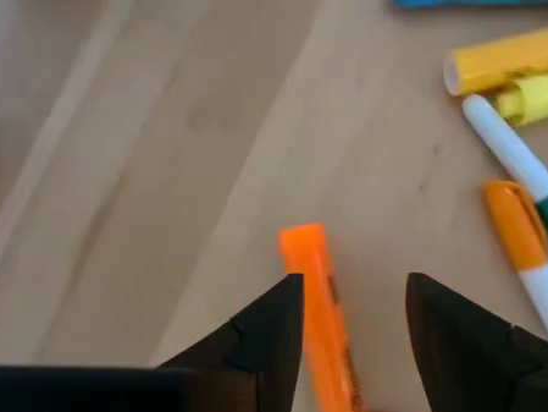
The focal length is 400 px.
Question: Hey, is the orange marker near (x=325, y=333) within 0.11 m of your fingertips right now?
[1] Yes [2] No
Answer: 1

